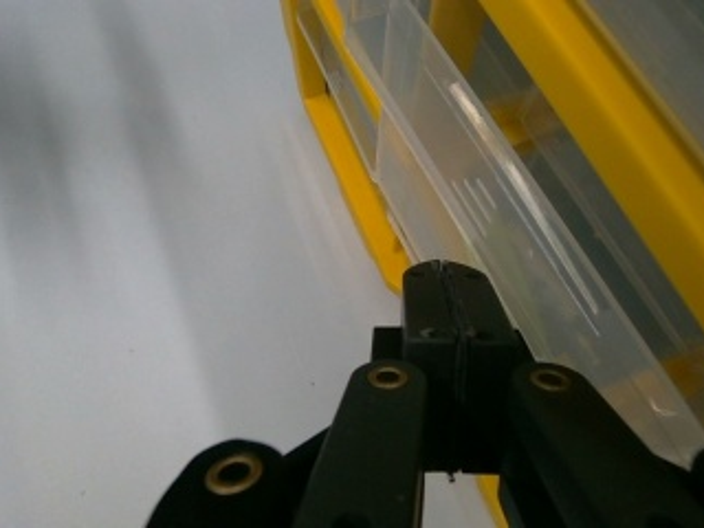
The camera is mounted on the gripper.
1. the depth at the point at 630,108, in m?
Its depth is about 0.077 m.
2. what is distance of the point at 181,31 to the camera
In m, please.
Maybe 0.370 m.
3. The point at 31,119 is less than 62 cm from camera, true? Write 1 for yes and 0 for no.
1
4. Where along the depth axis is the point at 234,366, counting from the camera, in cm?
Roughly 27.5 cm.
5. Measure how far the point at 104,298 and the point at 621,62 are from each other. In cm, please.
Around 29.0 cm, point to point.
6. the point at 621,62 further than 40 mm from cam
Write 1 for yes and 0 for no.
1
